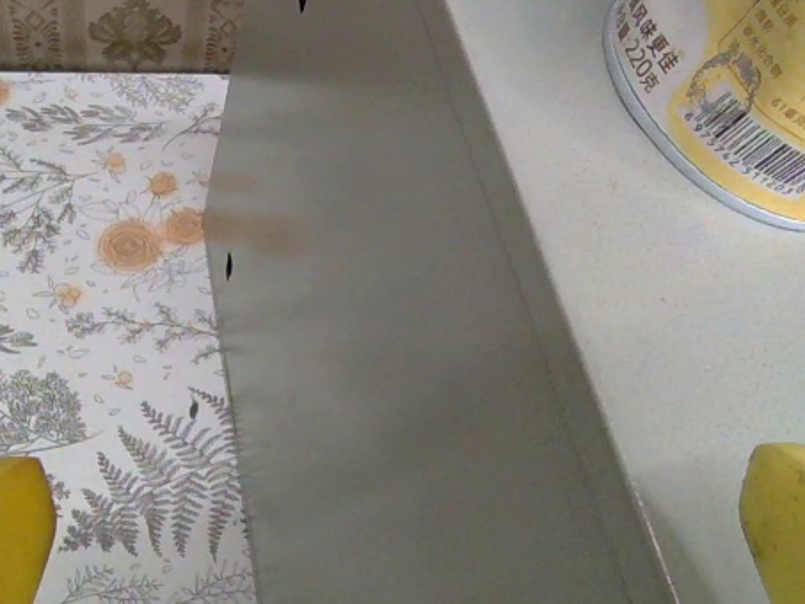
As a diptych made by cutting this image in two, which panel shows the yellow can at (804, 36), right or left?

right

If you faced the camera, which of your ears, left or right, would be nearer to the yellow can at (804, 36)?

left

